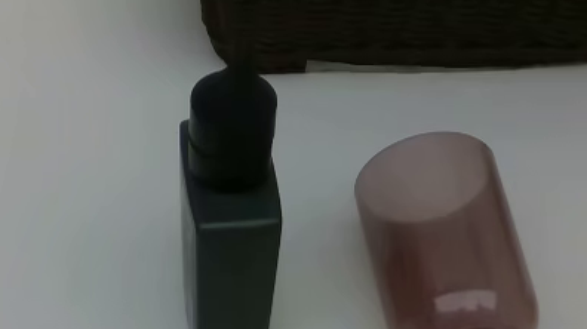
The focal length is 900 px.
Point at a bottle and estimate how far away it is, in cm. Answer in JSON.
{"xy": [229, 183], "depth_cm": 32.3}
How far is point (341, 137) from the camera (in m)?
0.511
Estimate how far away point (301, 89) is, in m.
0.533
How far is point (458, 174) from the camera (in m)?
0.403
